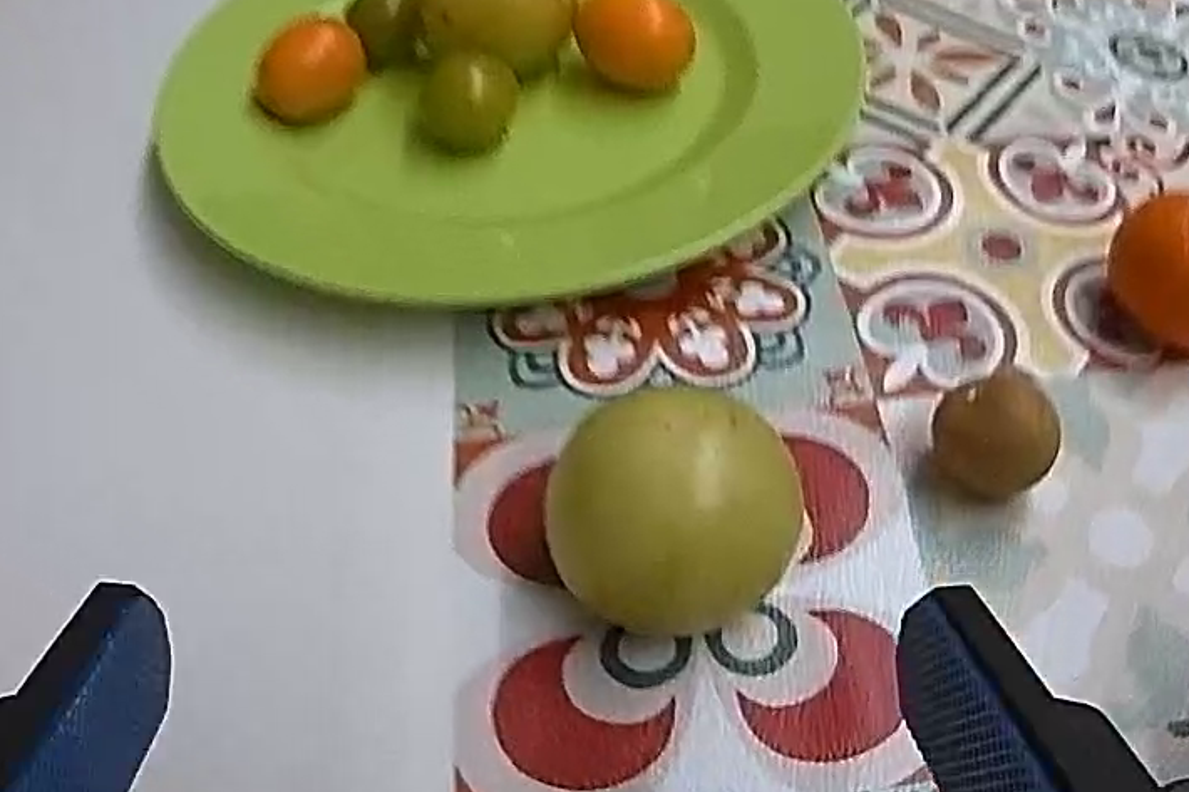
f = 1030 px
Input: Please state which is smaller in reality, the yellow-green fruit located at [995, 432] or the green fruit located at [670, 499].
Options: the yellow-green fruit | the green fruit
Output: the yellow-green fruit
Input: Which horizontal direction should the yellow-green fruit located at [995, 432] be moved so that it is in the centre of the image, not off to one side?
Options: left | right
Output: left
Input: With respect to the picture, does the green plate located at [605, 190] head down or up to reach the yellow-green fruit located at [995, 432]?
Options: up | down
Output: down
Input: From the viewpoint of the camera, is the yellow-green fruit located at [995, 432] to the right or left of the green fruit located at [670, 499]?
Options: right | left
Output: right
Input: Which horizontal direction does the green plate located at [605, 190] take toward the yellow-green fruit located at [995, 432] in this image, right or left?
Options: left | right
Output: right
